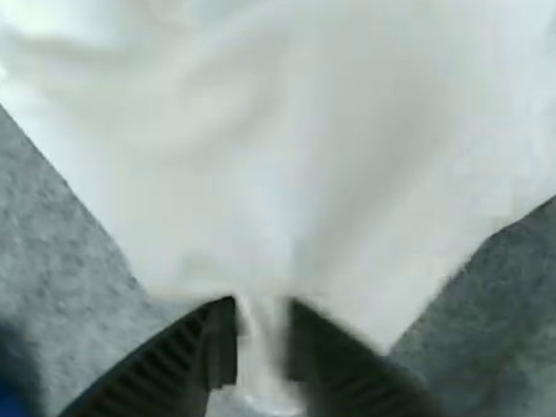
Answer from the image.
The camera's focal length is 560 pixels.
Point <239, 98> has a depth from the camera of 162 mm.
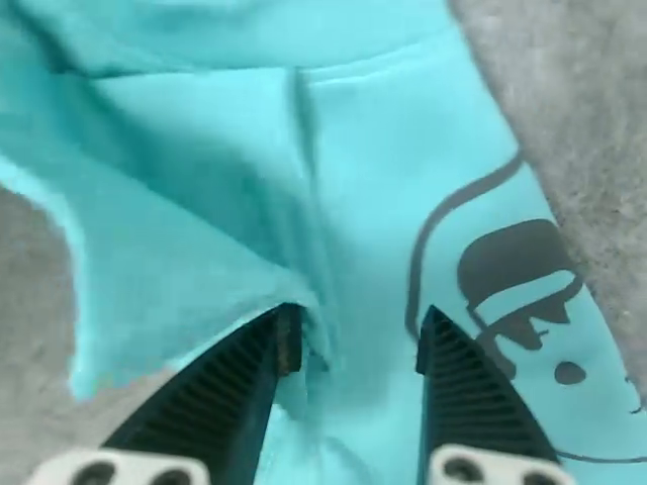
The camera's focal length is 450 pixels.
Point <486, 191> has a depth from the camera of 132 mm.
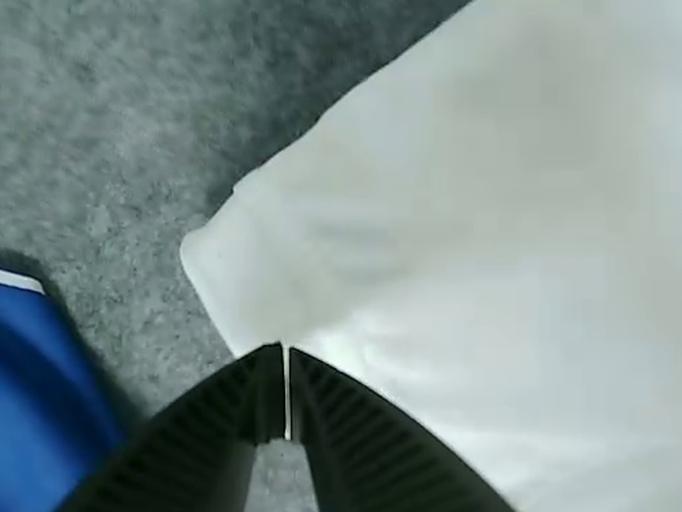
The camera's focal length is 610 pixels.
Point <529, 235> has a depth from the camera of 165 mm.
